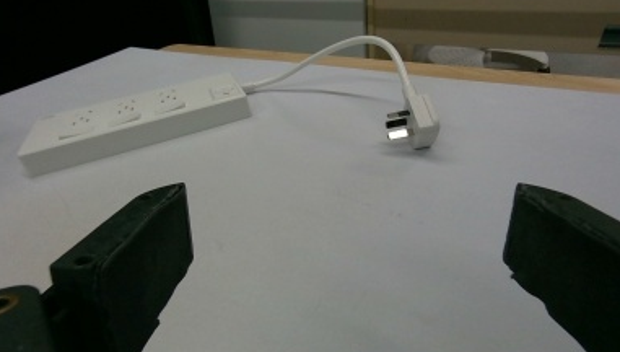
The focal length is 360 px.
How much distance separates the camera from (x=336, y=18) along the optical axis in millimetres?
1508

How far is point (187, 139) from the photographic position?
353 mm

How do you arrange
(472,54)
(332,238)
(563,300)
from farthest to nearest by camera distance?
(472,54), (332,238), (563,300)

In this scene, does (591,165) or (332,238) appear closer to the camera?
(332,238)

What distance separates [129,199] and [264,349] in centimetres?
17.8

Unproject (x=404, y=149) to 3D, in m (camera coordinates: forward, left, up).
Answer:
(0.294, -0.079, 0.022)

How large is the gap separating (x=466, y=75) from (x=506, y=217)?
284 mm

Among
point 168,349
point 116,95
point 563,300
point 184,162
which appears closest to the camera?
point 563,300

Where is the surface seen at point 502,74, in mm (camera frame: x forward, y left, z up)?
(435, -240, 127)

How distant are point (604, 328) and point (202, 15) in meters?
1.843

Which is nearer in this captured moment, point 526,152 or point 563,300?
point 563,300

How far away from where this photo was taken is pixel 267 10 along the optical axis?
5.391ft

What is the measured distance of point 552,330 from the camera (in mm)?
160

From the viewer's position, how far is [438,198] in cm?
24.0

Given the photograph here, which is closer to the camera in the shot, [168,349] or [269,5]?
[168,349]

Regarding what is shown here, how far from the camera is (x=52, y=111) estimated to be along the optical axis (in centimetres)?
46.0

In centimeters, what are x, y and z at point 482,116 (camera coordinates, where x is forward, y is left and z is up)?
(32.2, -15.9, 5.5)

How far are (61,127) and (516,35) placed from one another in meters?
1.371

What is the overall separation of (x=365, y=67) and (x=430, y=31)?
1.017 metres

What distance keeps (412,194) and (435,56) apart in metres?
1.326

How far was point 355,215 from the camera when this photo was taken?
0.237 m

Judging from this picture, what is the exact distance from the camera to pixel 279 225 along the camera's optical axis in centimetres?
23.8

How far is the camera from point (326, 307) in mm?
184
